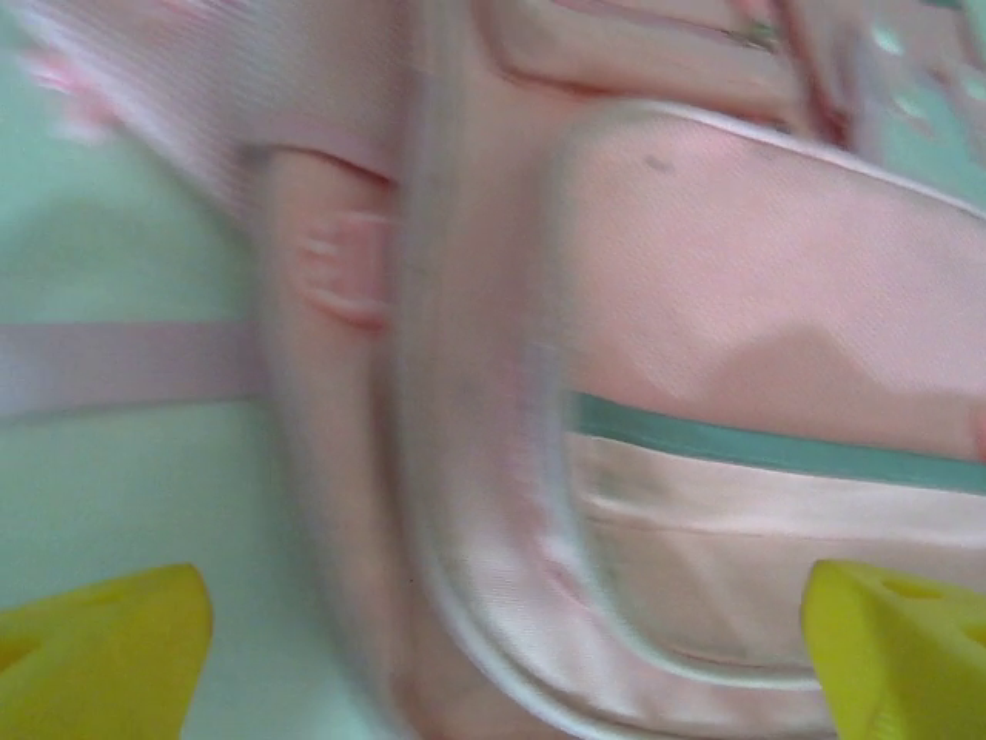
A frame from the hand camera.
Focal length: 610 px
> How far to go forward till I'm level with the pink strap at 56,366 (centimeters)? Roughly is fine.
That'd be 9 cm.
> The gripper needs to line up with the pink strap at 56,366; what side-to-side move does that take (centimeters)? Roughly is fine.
About 13 cm left, I think.
